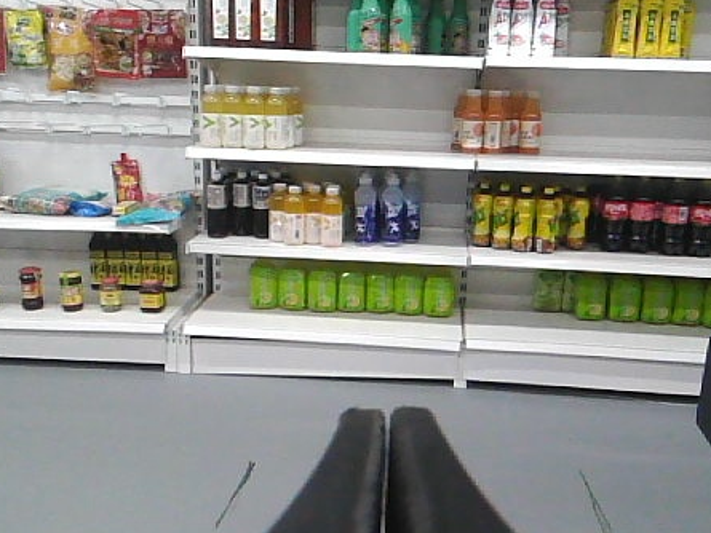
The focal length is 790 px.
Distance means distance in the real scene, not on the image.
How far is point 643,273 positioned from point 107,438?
167.1cm

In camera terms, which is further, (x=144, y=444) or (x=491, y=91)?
(x=491, y=91)

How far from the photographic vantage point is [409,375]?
244.8cm

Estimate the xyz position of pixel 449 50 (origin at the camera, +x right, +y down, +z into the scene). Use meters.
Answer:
(0.295, -0.681, 2.479)

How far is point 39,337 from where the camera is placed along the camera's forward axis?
2.535 metres

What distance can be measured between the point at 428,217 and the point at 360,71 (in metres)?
0.543

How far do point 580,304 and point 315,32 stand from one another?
48.71 inches

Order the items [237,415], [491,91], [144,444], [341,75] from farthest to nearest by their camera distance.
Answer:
[341,75] > [491,91] > [237,415] > [144,444]

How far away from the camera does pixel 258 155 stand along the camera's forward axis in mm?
2386

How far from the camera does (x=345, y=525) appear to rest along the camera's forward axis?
0.083 meters

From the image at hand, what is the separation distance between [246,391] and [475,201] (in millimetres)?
920

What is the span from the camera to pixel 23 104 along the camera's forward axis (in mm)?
2745

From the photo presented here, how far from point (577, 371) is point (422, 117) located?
96.0 centimetres

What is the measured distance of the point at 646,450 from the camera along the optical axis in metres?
2.092

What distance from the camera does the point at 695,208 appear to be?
2373 mm

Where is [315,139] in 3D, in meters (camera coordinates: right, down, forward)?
(-0.135, -0.429, 2.671)

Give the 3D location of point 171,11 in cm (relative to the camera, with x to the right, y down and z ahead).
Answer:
(-59.2, -82.5, 259.7)

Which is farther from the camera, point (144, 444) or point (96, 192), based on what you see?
point (96, 192)

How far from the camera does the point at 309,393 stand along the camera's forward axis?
7.860ft

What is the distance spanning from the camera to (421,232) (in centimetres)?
267.4

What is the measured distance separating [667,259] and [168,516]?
1.607 metres

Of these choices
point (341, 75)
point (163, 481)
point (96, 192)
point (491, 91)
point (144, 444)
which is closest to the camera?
point (163, 481)

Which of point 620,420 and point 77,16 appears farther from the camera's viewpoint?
point 77,16
